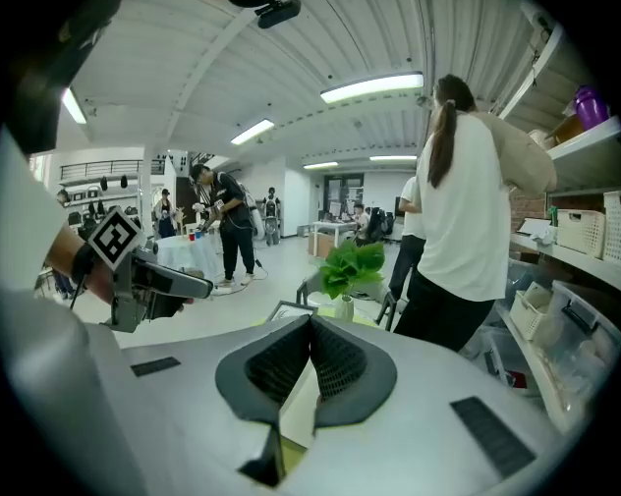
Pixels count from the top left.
what's the real distance the spot at column 369, row 248 to the spot at column 293, row 252
Answer in a sentence.
Answer: The spot at column 369, row 248 and the spot at column 293, row 252 sit about 9.9 feet from each other.
Which is farther away in this picture, the spot at column 273, row 186 or the spot at column 284, row 118? Answer in a sentence.
Answer: Between the spot at column 273, row 186 and the spot at column 284, row 118, the more distant from the lens is the spot at column 273, row 186.
The spot at column 284, row 118 is how far from the spot at column 275, row 175? Answer in a sentence.
Answer: A straight line from the spot at column 275, row 175 to the spot at column 284, row 118 would be 6.7 feet long.
The spot at column 275, row 175 is how far from the camera? Answer in a sentence.
Answer: The spot at column 275, row 175 sits 13.7 feet from the camera.
Going by depth from the camera, is the spot at column 272, row 164 the nearer one relative to the spot at column 369, row 248? (Y/N)
Answer: N.
What is the depth value of the spot at column 390, row 255? Answer in a sentence.
Answer: The spot at column 390, row 255 appears at a camera distance of 11.1 feet.
Camera-to-spot at column 293, row 252 range? Answer in a sentence.
Answer: From where the picture was taken, the spot at column 293, row 252 is about 10.9 feet away.
